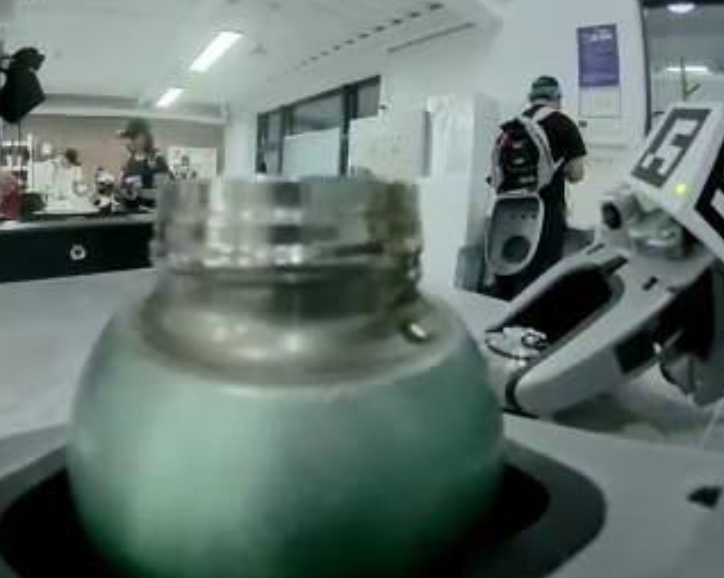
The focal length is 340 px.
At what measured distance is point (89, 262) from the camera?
0.366 metres

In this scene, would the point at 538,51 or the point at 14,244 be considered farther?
the point at 538,51

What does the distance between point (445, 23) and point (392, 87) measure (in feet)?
2.892

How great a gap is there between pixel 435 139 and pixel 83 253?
2.912 metres

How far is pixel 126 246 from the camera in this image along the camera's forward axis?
39.8cm

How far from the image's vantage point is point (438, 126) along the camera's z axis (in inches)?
108.63

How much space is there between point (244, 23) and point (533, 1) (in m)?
2.773

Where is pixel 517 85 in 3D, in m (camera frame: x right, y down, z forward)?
(1.355, -1.617, 2.533)

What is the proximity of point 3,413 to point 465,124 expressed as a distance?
2.984m

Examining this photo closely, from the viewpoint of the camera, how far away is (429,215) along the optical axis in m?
2.838

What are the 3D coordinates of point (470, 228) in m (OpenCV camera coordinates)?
(0.826, -0.443, 2.608)

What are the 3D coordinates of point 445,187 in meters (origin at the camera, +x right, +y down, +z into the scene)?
(0.674, -0.785, 2.683)

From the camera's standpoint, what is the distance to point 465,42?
8.965 feet

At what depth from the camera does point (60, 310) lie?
255 millimetres

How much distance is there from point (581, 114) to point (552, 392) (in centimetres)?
292.7

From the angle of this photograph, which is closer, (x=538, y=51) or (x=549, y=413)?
(x=549, y=413)

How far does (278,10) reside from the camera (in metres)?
2.644

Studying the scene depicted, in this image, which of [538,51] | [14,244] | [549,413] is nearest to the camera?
[549,413]

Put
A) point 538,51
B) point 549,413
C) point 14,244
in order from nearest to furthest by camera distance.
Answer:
point 549,413 < point 14,244 < point 538,51

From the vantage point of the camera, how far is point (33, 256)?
0.310 meters

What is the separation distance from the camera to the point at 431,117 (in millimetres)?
2786

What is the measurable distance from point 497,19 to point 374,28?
1396 mm
